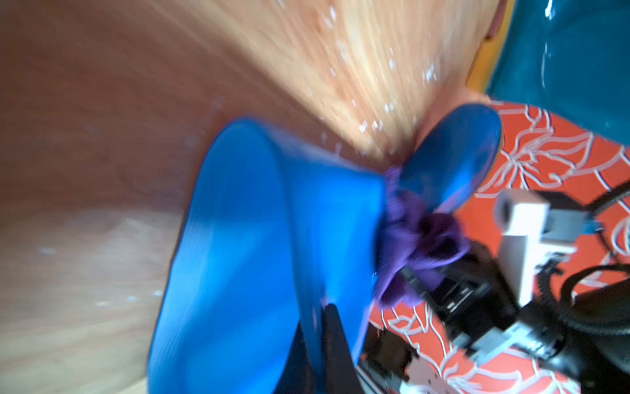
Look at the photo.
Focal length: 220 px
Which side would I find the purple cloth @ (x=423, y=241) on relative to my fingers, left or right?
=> right
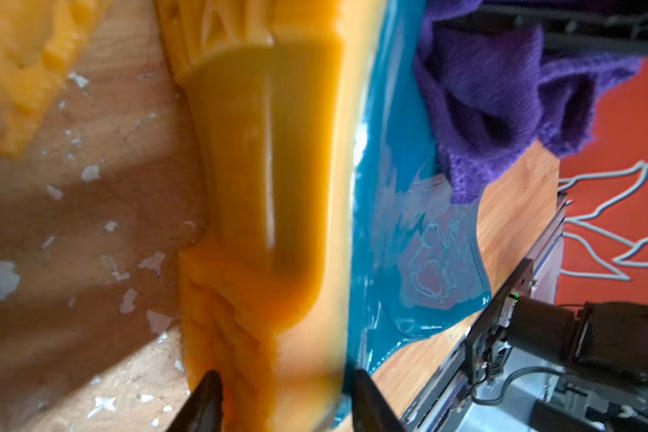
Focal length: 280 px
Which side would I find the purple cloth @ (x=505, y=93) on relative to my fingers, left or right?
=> right
